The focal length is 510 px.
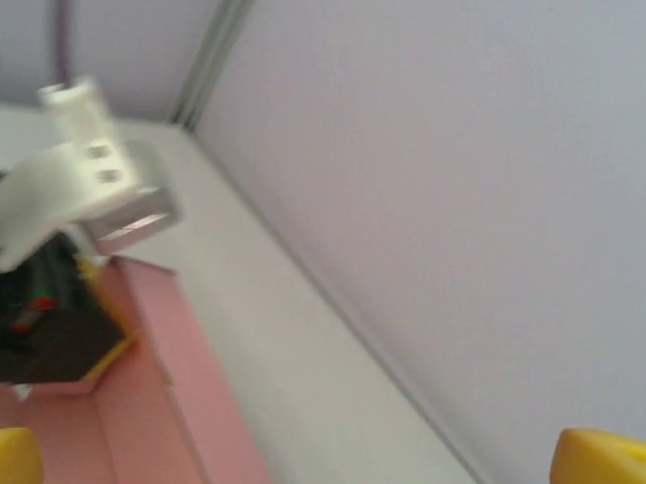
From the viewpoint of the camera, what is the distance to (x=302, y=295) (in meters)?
0.67

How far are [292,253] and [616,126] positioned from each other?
0.43 metres

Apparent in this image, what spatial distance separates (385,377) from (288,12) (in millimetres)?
525

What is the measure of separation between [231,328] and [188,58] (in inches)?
18.61

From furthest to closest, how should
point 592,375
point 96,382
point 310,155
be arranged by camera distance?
point 310,155 > point 592,375 > point 96,382

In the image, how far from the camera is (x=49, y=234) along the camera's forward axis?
0.21 m

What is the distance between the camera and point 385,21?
642 mm

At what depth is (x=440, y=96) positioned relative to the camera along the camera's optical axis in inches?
23.83

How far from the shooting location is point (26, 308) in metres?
0.20

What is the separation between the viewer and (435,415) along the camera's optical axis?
642 mm

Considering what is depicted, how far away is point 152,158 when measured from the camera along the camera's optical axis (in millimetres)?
229

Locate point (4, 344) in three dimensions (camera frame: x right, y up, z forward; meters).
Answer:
(-0.134, -0.043, 0.207)

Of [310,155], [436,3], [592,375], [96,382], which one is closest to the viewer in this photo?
[96,382]

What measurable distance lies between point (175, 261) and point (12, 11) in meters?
0.37

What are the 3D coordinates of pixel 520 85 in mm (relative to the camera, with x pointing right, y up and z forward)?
(205, 162, 545)

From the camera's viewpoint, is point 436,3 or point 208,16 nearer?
point 436,3

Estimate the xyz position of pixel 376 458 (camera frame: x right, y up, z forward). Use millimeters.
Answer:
(55, -224, 526)

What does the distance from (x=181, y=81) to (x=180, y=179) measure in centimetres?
20.1

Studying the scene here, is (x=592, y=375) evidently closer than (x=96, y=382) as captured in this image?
No

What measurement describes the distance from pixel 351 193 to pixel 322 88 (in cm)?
15.2

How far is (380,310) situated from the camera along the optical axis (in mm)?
692

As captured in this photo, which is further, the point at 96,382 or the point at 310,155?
the point at 310,155

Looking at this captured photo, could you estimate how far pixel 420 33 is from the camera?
0.61m
